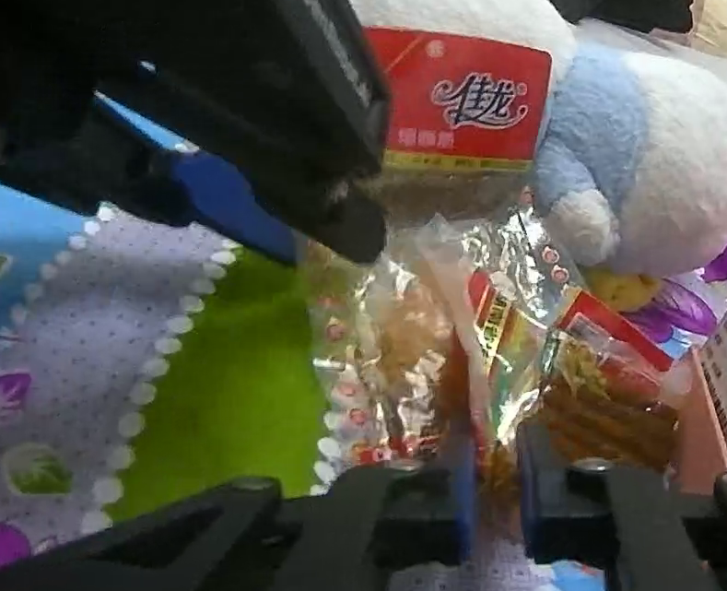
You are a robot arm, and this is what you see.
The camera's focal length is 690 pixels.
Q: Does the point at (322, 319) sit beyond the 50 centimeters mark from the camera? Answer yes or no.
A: no
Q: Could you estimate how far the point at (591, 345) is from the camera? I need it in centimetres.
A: 20.6 centimeters
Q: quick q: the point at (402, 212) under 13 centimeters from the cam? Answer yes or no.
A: no
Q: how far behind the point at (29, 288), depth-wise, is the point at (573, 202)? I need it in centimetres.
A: 6.8 centimeters
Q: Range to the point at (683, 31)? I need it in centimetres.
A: 68.6 centimeters
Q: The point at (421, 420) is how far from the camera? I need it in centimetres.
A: 15.0 centimeters
